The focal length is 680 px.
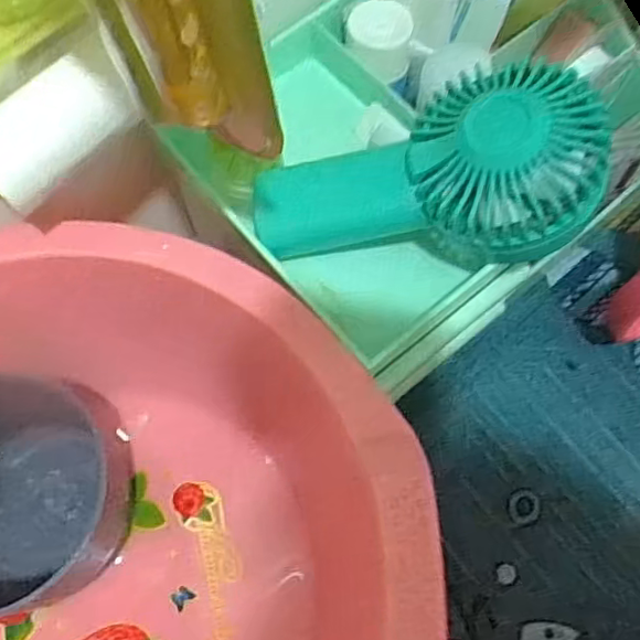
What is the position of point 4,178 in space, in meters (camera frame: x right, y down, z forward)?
(-0.114, -0.051, 0.245)

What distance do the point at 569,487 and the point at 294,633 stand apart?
16.2 centimetres

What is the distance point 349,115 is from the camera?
33.8 cm

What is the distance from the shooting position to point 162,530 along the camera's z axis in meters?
0.36

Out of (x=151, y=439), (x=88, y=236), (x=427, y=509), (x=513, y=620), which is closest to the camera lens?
(x=427, y=509)

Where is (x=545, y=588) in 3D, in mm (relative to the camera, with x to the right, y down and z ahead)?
(113, 134, 337)

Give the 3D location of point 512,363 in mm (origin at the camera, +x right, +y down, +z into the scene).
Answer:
(111, 25, 388)

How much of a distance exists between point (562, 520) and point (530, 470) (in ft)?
0.10

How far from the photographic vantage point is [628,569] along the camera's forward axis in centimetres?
34.1

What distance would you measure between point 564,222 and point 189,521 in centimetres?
23.9

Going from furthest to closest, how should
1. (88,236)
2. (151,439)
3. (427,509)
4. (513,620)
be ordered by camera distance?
(151,439)
(513,620)
(88,236)
(427,509)

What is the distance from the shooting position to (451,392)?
38.3 cm

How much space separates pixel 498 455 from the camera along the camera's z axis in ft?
1.22

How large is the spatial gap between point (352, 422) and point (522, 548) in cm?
15.2

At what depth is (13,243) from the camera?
0.29 meters

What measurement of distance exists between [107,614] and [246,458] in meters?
0.10

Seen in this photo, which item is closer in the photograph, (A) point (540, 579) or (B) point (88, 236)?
(B) point (88, 236)

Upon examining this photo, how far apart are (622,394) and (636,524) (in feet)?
0.23

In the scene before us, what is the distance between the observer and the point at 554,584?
0.34m

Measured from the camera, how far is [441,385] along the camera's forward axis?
1.259 feet

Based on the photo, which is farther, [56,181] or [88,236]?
[88,236]

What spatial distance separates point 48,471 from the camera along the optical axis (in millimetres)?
368
